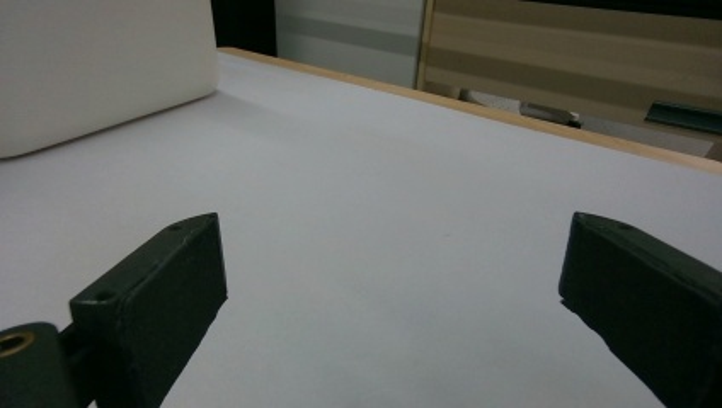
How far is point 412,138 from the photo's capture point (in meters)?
0.36

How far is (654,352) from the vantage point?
0.228 ft

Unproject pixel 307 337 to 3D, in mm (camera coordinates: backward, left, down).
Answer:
(-176, 25, 64)

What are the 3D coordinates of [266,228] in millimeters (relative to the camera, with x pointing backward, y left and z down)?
(-242, 61, 16)

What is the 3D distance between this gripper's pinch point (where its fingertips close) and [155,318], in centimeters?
6.7

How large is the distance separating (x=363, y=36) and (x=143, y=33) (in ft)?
4.45

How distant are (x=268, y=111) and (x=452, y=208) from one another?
0.24 meters

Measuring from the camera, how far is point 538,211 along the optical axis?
270mm

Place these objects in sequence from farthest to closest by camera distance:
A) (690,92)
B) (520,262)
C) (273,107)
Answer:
(690,92) → (273,107) → (520,262)

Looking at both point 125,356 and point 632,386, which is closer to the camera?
point 125,356

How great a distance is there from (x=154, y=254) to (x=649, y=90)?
1477 millimetres

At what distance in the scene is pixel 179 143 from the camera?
337 mm

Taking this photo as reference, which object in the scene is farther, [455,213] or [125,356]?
[455,213]

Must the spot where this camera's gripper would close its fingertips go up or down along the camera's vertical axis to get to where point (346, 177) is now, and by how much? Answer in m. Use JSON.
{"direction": "up", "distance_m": 0.027}

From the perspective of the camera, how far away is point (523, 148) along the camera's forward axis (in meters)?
0.35

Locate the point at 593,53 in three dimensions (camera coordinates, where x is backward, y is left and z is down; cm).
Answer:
(-118.3, -75.1, -48.4)

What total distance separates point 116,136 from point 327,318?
0.946 ft

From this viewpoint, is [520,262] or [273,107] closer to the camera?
[520,262]

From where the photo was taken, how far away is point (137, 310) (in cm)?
6.1

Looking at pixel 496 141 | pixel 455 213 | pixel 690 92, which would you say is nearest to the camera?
pixel 455 213

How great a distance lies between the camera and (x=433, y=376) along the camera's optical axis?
162 millimetres

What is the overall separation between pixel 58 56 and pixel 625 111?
145.5 centimetres

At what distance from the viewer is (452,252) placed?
23.0 centimetres

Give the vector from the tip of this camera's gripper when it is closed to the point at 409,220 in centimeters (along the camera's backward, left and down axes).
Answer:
(-14.4, -2.5, 0.5)

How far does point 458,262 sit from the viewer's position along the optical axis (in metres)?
0.22

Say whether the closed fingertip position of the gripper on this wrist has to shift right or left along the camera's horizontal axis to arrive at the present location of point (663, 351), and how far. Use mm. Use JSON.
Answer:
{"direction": "right", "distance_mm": 47}

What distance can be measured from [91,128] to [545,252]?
0.39 meters
